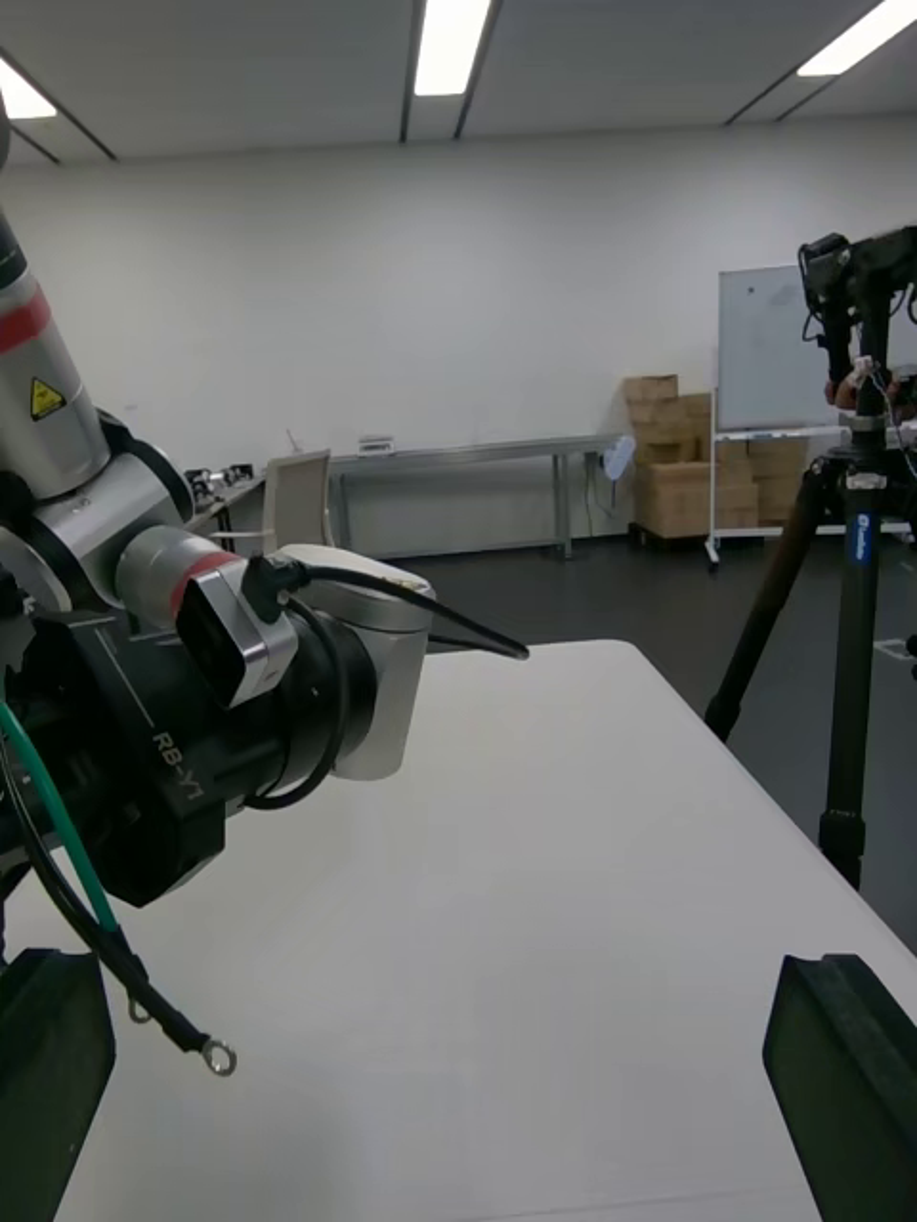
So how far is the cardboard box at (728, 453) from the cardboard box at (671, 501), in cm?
46.9 cm
